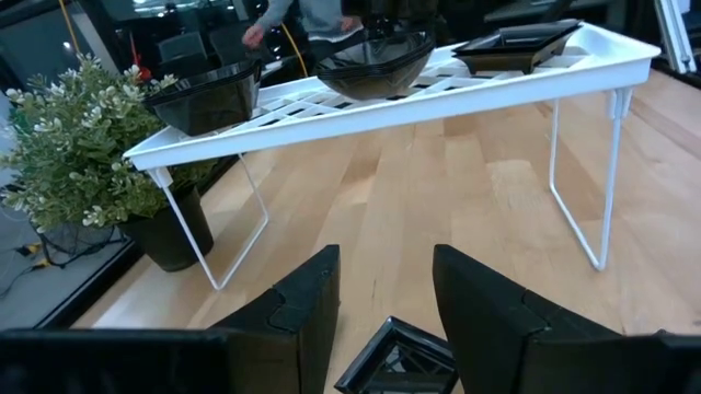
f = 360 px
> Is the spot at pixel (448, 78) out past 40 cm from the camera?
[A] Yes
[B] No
B
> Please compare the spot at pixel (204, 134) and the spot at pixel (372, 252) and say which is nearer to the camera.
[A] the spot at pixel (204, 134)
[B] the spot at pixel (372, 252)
A
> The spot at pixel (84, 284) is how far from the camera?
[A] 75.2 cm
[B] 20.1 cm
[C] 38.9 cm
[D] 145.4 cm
C
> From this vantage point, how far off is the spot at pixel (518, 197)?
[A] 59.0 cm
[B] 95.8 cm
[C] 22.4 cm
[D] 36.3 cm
D
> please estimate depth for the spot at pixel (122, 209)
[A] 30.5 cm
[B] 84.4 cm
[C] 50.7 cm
A
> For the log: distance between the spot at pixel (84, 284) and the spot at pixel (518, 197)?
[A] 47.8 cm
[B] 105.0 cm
A
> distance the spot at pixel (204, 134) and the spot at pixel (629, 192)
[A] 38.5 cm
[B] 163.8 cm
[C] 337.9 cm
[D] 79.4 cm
A
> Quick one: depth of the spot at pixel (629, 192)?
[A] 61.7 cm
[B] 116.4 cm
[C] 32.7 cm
C
